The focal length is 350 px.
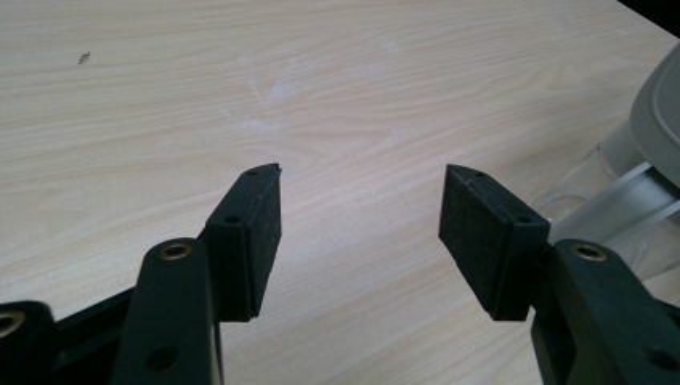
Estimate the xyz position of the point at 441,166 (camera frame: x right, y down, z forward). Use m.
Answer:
(0.076, -0.019, 0.256)

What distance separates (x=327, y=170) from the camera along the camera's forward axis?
23.4cm

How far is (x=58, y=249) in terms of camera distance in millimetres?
174

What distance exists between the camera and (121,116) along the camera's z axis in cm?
23.1

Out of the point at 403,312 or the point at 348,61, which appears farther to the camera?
the point at 348,61

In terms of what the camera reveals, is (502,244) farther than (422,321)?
No

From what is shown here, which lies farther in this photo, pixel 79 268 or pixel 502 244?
pixel 79 268

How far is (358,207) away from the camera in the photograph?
22.1 centimetres

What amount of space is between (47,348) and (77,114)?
22.1cm

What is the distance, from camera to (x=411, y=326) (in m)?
0.182

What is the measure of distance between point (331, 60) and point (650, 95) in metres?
0.228

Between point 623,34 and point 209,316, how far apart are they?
60.6 centimetres

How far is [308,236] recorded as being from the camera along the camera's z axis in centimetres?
20.3

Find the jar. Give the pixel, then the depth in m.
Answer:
(634, 193), 0.148 m

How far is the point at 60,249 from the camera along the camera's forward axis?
0.571ft

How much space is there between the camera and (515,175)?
26.3 cm

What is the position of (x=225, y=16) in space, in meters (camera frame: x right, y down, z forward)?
(-0.104, -0.162, 0.319)
